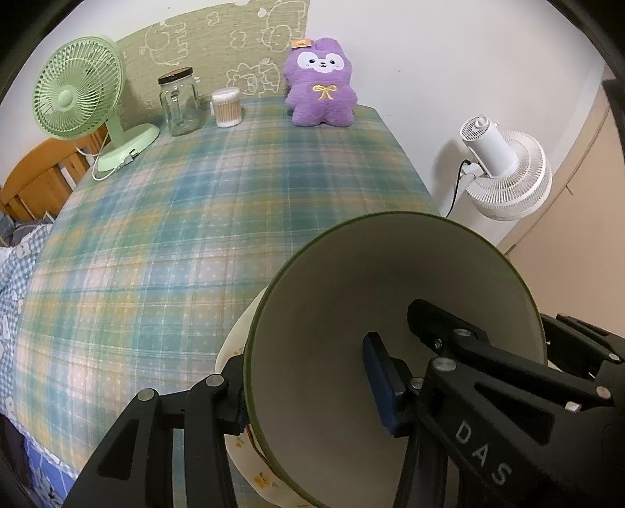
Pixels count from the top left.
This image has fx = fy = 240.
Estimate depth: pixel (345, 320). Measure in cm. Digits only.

11.6

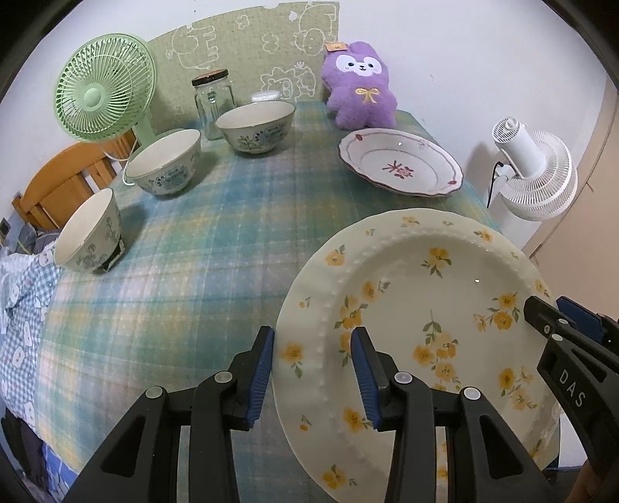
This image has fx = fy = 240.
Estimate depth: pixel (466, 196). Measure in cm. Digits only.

28.2

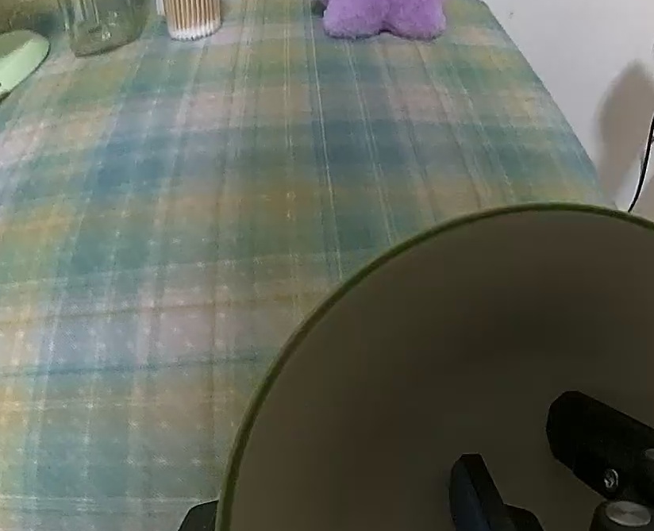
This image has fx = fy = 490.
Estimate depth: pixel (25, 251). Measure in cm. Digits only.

27.8

